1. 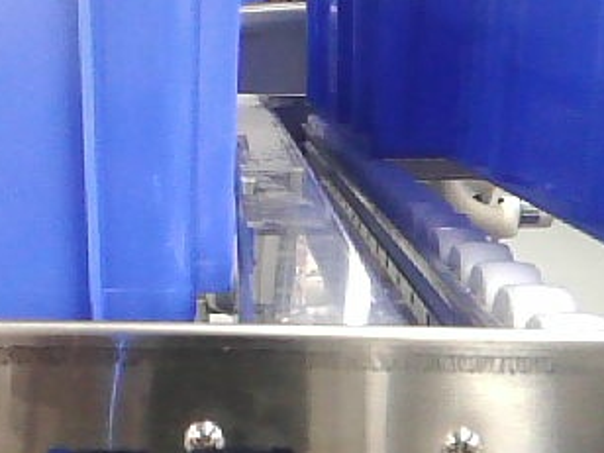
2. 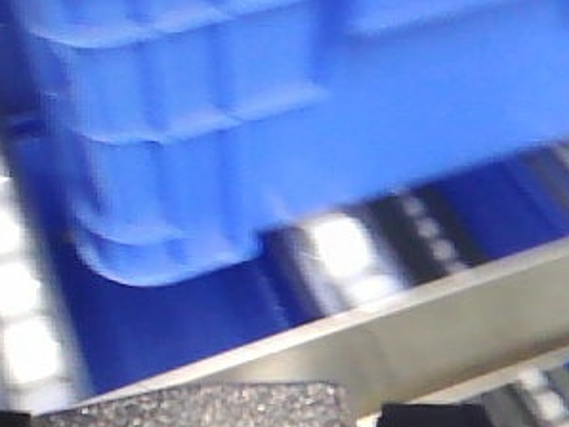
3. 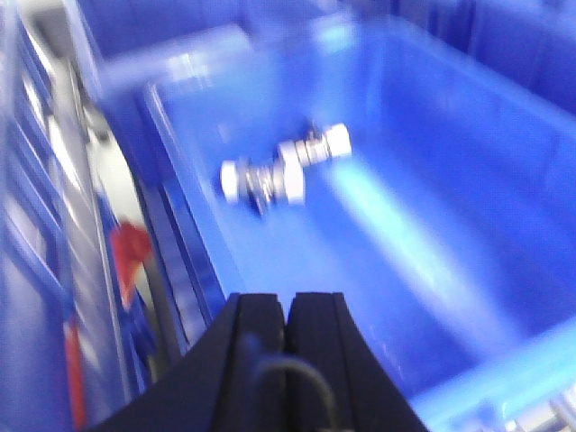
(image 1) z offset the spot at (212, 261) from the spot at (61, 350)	4.5 centimetres.
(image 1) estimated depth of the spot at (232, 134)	26.2 centimetres.
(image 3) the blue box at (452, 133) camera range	51.3 centimetres.
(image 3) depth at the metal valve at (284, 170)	52.5 centimetres.
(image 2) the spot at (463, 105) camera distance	41.9 centimetres.
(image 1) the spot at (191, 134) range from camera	25.0 centimetres.
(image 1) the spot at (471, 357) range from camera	23.6 centimetres.
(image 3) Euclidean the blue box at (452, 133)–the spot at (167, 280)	36.7 centimetres.
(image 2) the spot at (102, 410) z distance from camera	11.3 centimetres.
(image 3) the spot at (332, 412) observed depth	7.4 centimetres.
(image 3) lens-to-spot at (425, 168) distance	53.9 centimetres.
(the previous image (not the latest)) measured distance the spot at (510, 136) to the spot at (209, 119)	16.7 centimetres.
